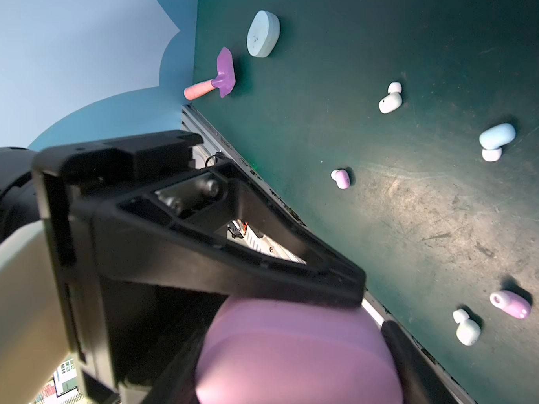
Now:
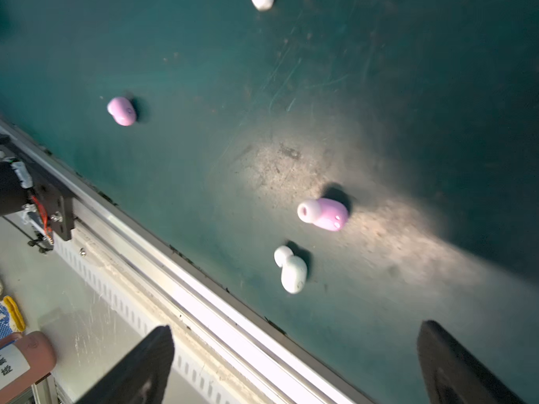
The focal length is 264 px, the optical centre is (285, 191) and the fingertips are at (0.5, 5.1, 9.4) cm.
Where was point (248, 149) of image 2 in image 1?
[446, 235]
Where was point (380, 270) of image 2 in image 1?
out of view
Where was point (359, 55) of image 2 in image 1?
out of view
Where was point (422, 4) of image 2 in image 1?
out of view
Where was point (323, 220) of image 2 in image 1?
[510, 309]
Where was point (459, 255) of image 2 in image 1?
out of view
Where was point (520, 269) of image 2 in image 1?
out of view
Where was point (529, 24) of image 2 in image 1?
out of view
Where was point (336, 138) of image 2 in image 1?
[532, 256]
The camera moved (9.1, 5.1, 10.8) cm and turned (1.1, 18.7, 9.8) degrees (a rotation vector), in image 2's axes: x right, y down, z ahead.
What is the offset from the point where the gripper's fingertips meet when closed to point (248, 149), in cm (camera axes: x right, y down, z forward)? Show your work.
In image 1: (446, 235)
Lens distortion: small
Without the rotation = (446, 235) rotated by (-1.1, -18.7, -9.8) degrees = (350, 217)
Shift in x = 350 - 248 = 102 px
Pixels from centre = 350 - 285 = 65 px
Depth = (focal length * move right - pixels from centre * move ahead) / shift = (264 * 9.1 - 65 * 10.8) / 102 = (2402.4 - 702) / 102 = 1700.4 / 102 = 16.7 cm
Right of the camera ~ -2.3 cm
Down from the camera ~ -2.5 cm
From the fingertips = (right, down, depth) - fingertips = (-2.3, -2.5, 16.7) - (0.5, 5.1, 9.4) = (-2.8, -7.6, 7.3) cm
Is that point where the fingertips would close? no
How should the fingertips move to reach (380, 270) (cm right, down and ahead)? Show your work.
In image 1: out of view, so can't triangulate
Depth ~ 14.7 cm
Right of the camera ~ 5.3 cm
Down from the camera ~ 4.1 cm
From the fingertips = (right, down, depth) - fingertips = (5.3, 4.1, 14.7) - (0.5, 5.1, 9.4) = (4.8, -1.0, 5.3) cm
Is that point where the fingertips would close? no
